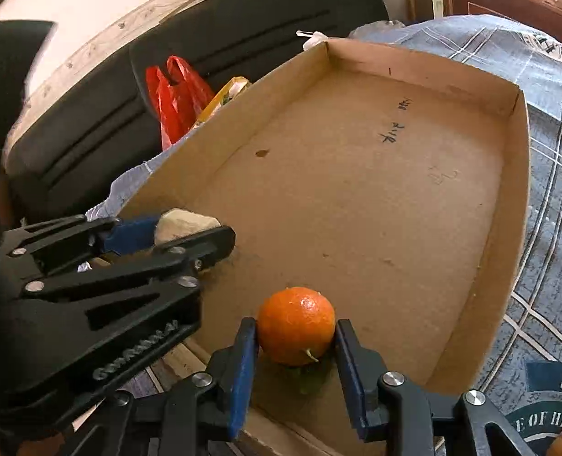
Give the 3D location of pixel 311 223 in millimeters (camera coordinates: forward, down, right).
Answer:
(164, -3, 18)

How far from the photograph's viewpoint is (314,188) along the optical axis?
0.179 m

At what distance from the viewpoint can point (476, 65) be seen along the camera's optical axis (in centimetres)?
23.9

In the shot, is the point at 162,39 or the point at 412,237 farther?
the point at 162,39

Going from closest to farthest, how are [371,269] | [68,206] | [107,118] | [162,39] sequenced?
[371,269] < [162,39] < [107,118] < [68,206]

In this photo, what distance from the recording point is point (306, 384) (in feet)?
0.382

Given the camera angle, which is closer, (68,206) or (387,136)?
(387,136)

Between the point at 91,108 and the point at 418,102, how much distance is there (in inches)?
44.72

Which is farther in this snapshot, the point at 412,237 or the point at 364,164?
the point at 364,164

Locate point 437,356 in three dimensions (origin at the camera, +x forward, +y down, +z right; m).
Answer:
(0.106, 0.059, 0.072)

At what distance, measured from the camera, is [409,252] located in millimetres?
138

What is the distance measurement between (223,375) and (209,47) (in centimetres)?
108.4

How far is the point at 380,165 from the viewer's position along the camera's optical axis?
0.580ft

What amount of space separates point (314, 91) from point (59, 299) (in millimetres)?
262

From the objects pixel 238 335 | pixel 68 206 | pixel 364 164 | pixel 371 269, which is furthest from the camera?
pixel 68 206

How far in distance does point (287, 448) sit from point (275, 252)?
10.3cm

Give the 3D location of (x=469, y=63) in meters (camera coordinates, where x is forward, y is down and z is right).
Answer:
(0.244, -0.211, 0.226)

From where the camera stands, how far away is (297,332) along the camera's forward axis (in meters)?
0.102

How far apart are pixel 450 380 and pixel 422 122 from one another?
188 millimetres

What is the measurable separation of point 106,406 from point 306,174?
0.170 metres

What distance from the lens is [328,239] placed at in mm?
156

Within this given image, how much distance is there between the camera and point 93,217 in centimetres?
24.5

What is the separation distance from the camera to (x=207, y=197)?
0.202m
